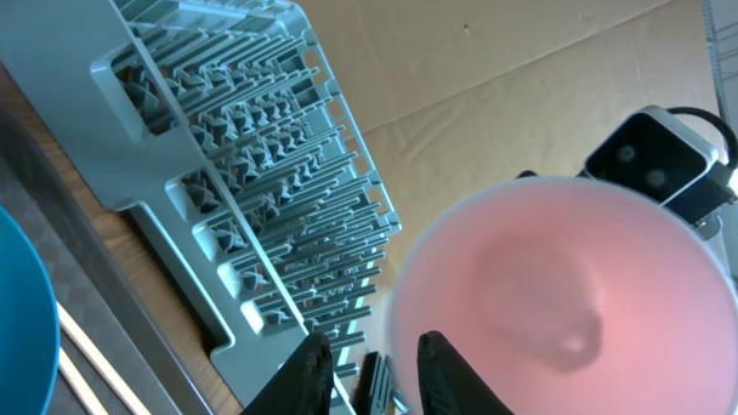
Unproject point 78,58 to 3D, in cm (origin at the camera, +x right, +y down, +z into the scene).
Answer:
(-20.4, -10.4, 27.8)

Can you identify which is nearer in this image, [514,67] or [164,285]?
[164,285]

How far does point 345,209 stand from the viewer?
2.199ft

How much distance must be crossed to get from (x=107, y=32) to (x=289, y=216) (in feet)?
0.977

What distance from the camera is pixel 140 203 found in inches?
12.32

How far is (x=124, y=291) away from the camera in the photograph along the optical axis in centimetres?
29.3

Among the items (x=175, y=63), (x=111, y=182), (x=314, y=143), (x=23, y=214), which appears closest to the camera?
(x=23, y=214)

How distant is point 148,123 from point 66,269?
0.118m

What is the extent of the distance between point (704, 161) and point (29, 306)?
34.6 cm

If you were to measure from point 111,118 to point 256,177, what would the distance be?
0.233 meters

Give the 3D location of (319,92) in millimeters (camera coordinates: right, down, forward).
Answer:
(-91, -213, 737)

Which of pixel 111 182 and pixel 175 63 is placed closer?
pixel 111 182

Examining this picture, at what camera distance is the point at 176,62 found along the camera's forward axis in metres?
0.437

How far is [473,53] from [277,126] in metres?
0.547

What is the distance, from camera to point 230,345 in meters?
0.356

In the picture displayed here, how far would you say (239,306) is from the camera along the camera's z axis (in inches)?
13.43

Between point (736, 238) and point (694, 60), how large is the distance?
11.465ft

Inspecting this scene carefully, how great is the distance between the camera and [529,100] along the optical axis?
859mm

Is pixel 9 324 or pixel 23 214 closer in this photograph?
pixel 9 324

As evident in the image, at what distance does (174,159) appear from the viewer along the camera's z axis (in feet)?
0.979

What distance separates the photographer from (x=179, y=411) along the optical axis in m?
0.312

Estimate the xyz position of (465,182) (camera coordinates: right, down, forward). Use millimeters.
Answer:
(230, -59, 936)

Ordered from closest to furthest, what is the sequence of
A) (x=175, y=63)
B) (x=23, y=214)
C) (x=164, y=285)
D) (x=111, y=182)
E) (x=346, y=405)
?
(x=23, y=214)
(x=111, y=182)
(x=164, y=285)
(x=346, y=405)
(x=175, y=63)
